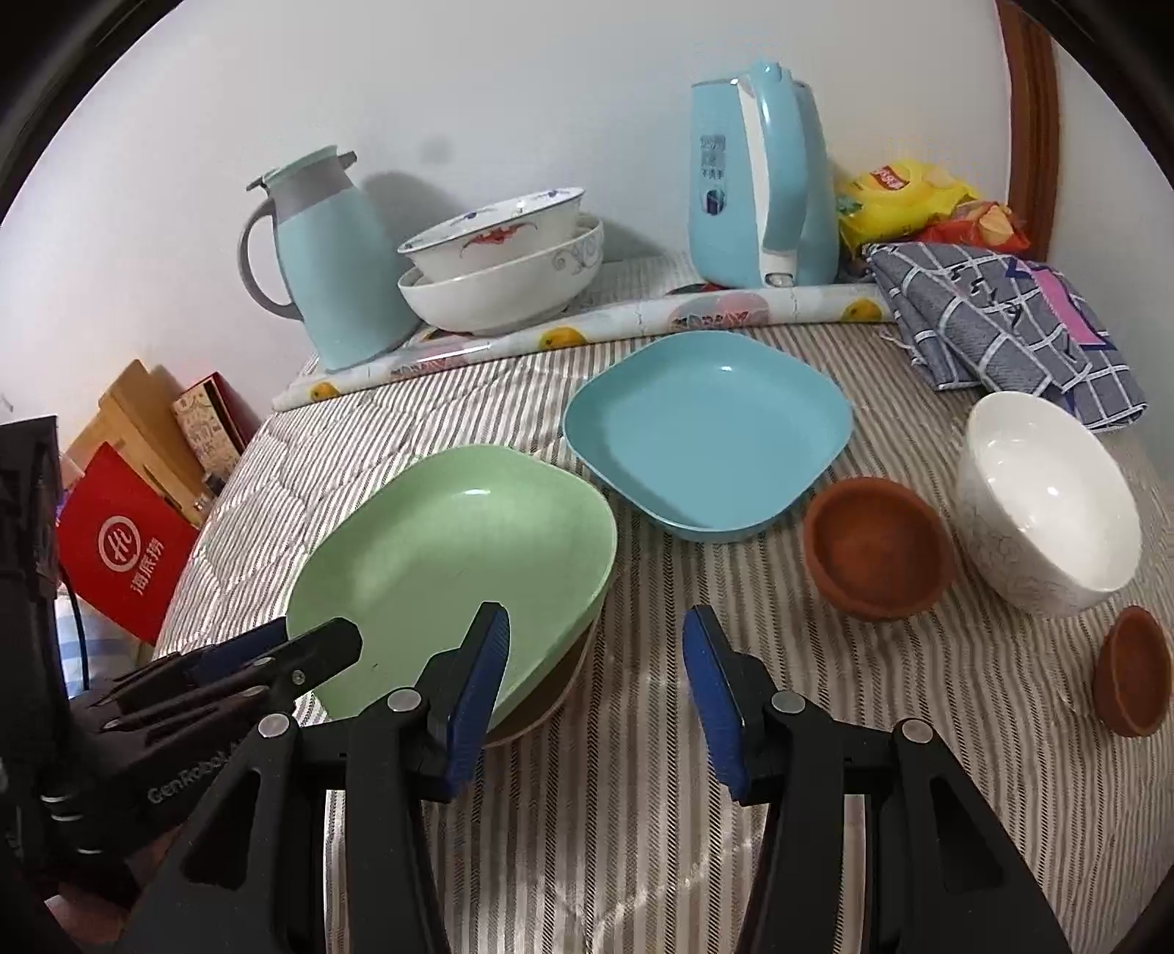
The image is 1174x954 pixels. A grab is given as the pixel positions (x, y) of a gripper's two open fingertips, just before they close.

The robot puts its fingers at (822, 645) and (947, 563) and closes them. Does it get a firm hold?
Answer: Yes

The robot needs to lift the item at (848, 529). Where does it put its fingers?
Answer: [[794, 627], [953, 581]]

